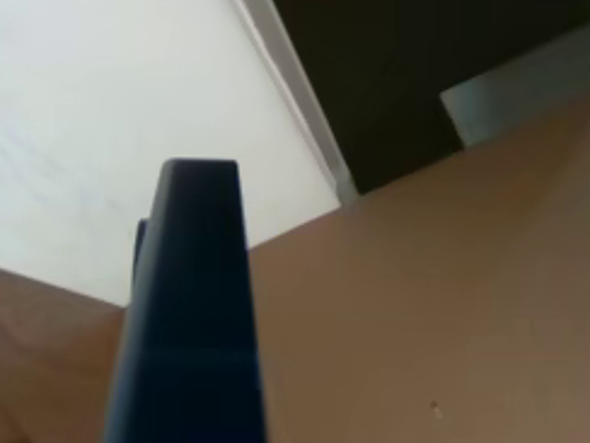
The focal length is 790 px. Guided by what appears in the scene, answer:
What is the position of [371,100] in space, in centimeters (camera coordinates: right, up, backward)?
(8.0, 13.4, -89.8)

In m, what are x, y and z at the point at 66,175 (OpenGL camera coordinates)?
(-0.210, 0.042, -0.699)

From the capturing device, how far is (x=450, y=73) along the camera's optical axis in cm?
95.1

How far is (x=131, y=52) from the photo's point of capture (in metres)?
0.57

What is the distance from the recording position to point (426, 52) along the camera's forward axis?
0.87 meters

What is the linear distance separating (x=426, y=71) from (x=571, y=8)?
0.602 ft

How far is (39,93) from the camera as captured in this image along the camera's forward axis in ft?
1.84

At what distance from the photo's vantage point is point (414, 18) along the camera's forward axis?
79.8 cm

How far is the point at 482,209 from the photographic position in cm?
105.8

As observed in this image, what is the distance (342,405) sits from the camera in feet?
3.40

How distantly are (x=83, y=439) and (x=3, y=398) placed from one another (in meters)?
0.15

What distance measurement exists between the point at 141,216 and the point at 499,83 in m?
0.50

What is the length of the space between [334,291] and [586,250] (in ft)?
1.03

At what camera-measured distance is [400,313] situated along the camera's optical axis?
1051 mm

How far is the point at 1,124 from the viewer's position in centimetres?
57.4

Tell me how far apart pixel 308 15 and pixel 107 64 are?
217mm

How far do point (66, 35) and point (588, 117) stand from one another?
75.2 centimetres

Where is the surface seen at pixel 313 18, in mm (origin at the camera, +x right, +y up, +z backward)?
(13, 181, -715)
